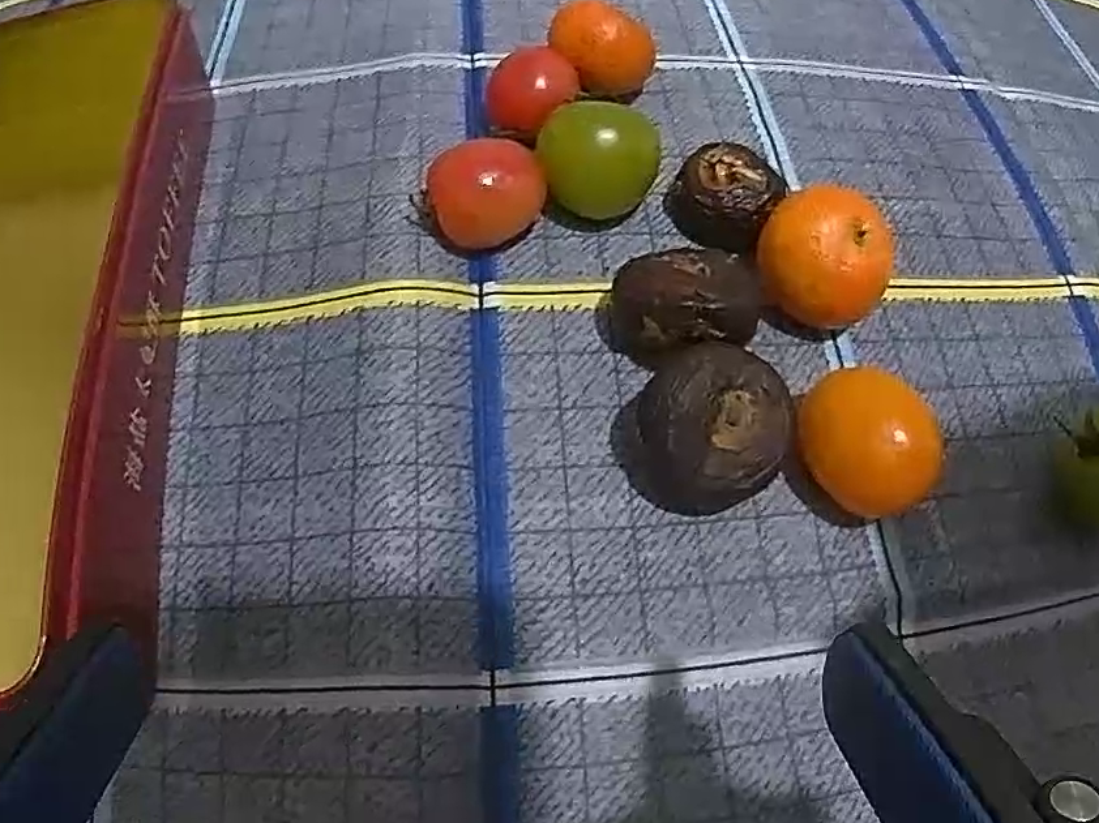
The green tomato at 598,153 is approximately 3.5 cm in width.
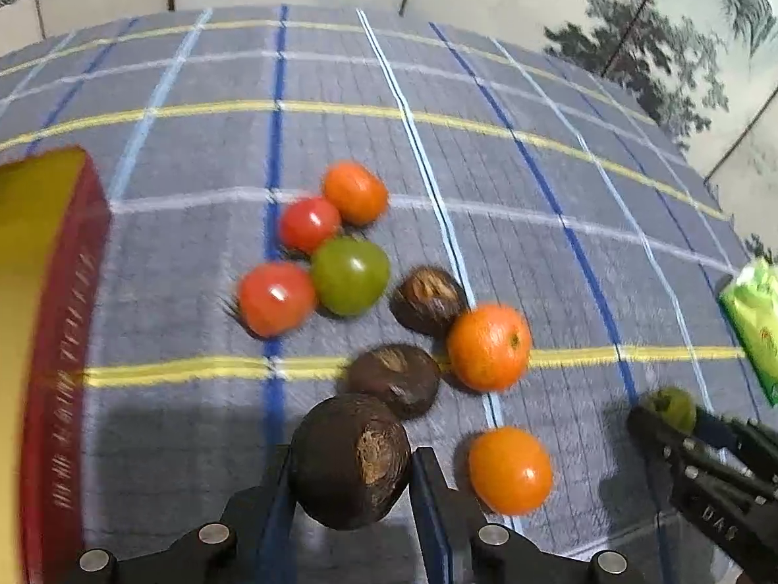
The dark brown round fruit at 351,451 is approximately 3.2 cm in width.
